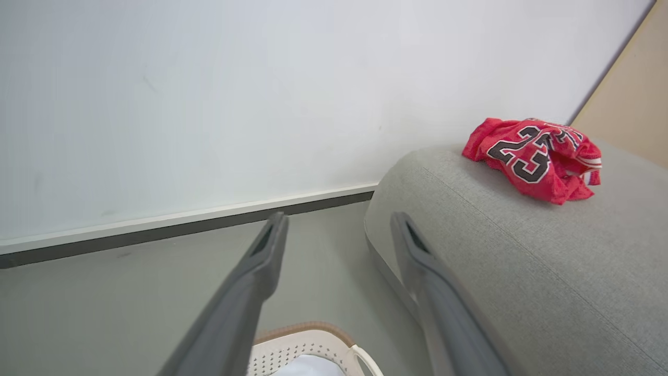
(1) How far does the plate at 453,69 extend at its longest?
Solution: No plate in view
